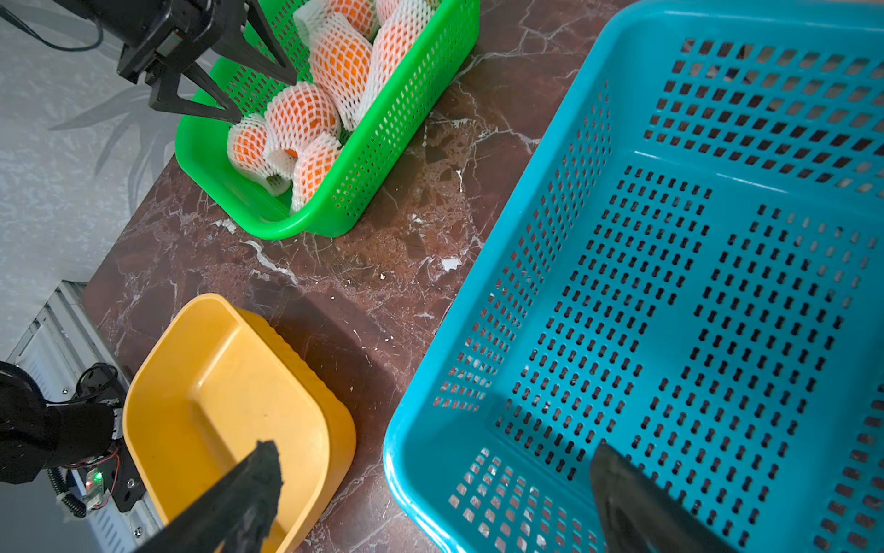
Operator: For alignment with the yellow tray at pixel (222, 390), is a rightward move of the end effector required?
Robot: no
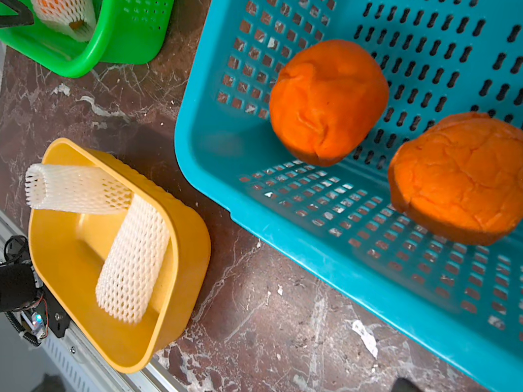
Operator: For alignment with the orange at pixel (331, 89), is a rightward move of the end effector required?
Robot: yes
